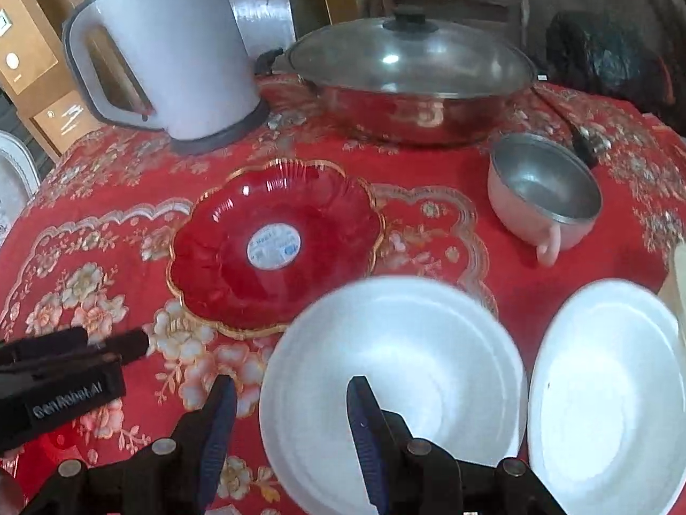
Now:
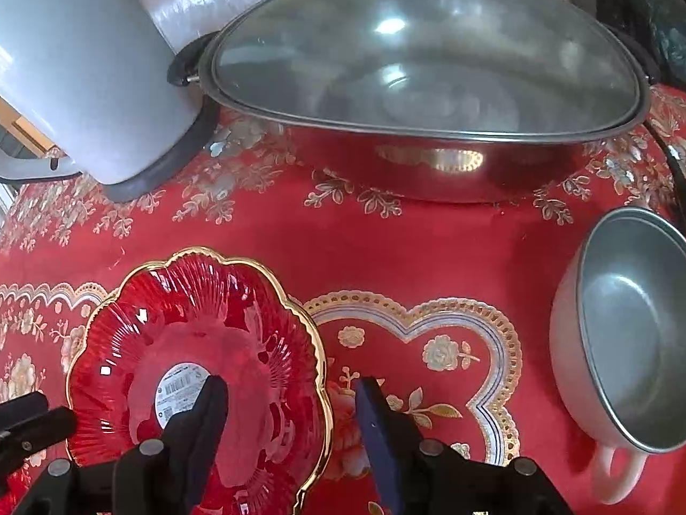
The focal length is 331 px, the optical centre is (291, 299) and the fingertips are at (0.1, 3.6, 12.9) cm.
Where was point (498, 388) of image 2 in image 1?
[466, 223]
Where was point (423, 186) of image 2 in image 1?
[413, 132]
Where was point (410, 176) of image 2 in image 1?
[406, 127]
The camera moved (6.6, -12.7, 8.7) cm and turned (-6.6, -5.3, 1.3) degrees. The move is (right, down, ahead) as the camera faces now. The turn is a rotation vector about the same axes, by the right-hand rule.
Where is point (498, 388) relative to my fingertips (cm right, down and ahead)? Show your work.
Same point in image 1: (466, 223)
Lens distortion: too large to triangulate
Depth by eye ≈ 12.1 cm
Right of the camera ≈ 9.1 cm
Down from the camera ≈ 3.9 cm
From the fingertips = (right, down, depth) - fingertips = (9.1, 3.9, 12.1) - (0.1, 3.6, 12.9) = (9.0, 0.3, -0.8) cm
Between the fingers? no
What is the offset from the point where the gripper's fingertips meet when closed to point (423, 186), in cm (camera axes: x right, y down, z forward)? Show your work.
Same point in image 1: (413, 132)
Lens distortion: too large to triangulate
Depth by eye ≈ 13.3 cm
Right of the camera ≈ 5.9 cm
Down from the camera ≈ -5.0 cm
From the fingertips = (right, down, depth) - fingertips = (5.9, -5.0, 13.3) - (0.1, 3.6, 12.9) = (5.8, -8.6, 0.4) cm
Between the fingers? no
